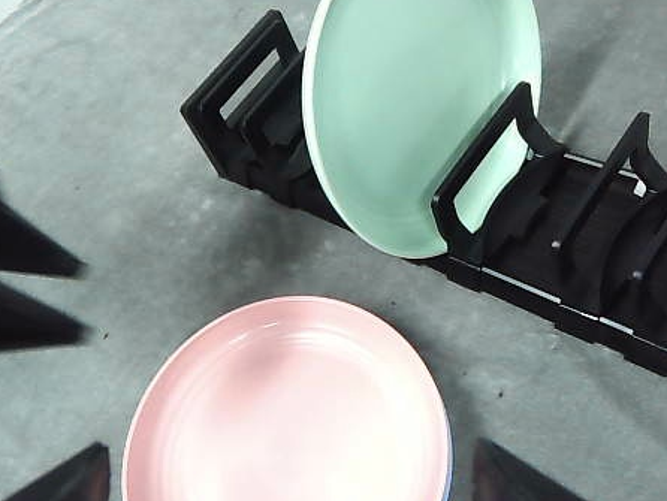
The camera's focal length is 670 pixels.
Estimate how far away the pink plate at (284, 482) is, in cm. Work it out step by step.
Actual span ≈ 19.8 cm
Opposite edges: (123, 468), (449, 468)
Apparent span = 449 − 123 = 326 px
Depth = focal length × actual span ÷ apparent span = 670 × 19.8 ÷ 326 = 40.7 cm
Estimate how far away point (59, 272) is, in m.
0.393
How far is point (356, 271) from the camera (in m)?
0.486
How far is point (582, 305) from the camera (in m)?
0.390
